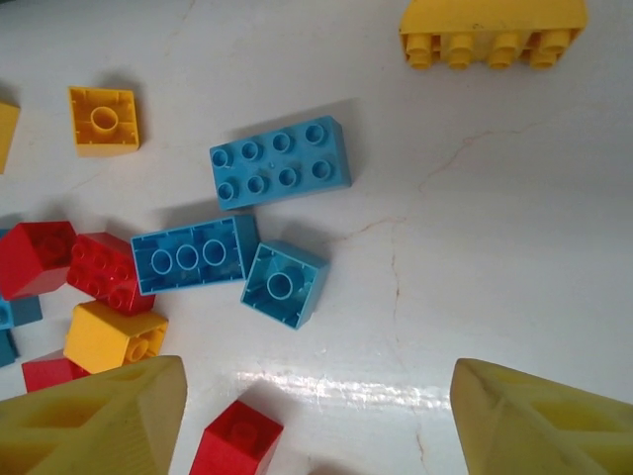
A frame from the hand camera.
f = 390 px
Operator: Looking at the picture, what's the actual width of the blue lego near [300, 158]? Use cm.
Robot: Maybe 3 cm.
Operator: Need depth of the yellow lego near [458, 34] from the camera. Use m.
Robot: I'd say 0.14 m.
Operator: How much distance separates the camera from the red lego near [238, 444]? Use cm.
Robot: 19 cm.
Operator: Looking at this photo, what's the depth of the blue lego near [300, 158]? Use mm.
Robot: Somewhere near 177 mm.
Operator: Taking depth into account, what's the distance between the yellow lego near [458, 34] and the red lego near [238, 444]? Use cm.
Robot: Estimated: 20 cm.
